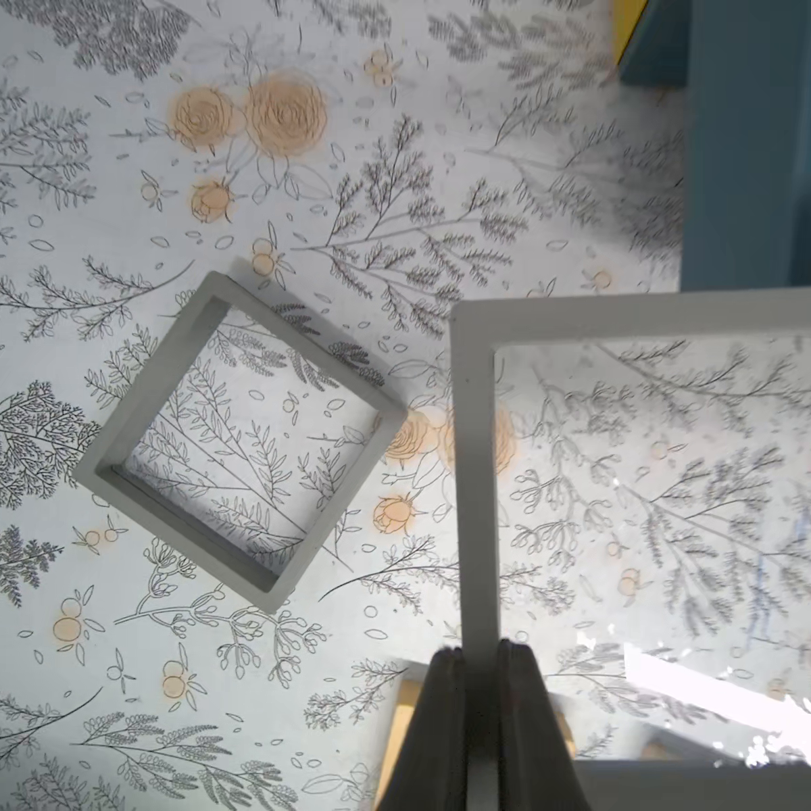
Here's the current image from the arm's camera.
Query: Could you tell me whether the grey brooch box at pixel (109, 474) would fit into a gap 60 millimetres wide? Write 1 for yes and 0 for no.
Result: 0
